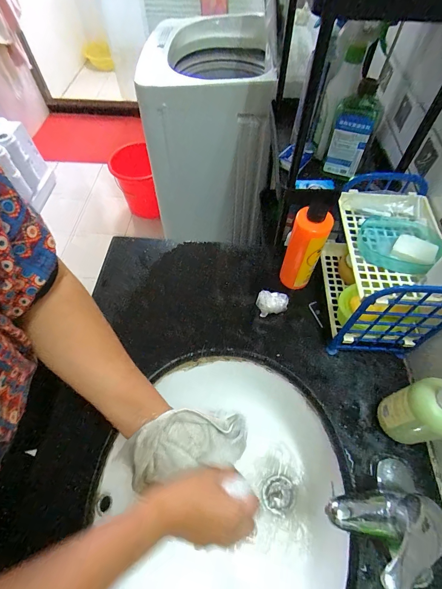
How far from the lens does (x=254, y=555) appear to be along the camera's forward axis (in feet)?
1.742

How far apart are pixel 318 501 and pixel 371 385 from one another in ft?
0.787

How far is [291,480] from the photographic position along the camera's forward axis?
558 millimetres

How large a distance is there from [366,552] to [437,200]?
52.3cm

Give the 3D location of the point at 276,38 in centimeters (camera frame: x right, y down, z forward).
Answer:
(16.5, -76.0, 88.9)

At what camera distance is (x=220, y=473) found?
0.365m

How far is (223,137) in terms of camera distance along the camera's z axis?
95.4 cm

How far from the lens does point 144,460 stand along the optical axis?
35.4cm

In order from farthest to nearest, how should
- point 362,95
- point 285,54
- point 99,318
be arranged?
point 285,54 > point 362,95 > point 99,318

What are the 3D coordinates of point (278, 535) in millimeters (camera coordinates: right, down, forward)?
(100, 420, 520)

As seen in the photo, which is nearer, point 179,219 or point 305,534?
point 305,534

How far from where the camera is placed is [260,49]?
37.70 inches

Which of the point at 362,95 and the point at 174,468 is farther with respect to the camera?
the point at 362,95

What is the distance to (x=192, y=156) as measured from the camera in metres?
1.050

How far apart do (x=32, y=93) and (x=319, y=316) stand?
2.531 metres

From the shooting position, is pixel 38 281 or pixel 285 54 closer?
pixel 38 281

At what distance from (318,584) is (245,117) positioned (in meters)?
1.063

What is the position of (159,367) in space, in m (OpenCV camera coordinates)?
(-0.108, 0.128, 0.519)

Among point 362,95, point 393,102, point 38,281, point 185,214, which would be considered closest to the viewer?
point 38,281

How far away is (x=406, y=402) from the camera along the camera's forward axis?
39.3 cm

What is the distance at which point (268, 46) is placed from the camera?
0.930 metres

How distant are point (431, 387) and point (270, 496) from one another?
34.9 cm

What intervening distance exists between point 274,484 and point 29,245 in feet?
1.834
